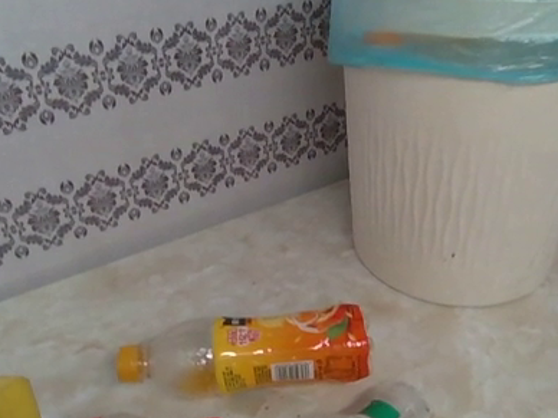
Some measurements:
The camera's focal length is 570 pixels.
Give me the range from the camera to the spot at pixel 544,96. [metres]
Along the camera's viewing axis, the spot at pixel 544,96 is 0.401 m out.
checking depth order, the bin at 476,184 or the spot at pixel 55,61 nearer the camera?
Of the bin at 476,184 and the spot at pixel 55,61, nearest the camera position is the bin at 476,184.
Can you measure the spot at pixel 184,22 to the worktop at 548,405 (metres)?
The spot at pixel 184,22 and the worktop at 548,405 are 0.485 m apart.
Can you tell how far the spot at pixel 102,3 is from the camera (metres)?
The spot at pixel 102,3 has a depth from the camera of 0.524 m.
How far apart, point to point, are the spot at pixel 439,101 and the bin at 476,184 (metres)?
The distance from the spot at pixel 439,101 to the bin at 476,184 is 0.081 m.
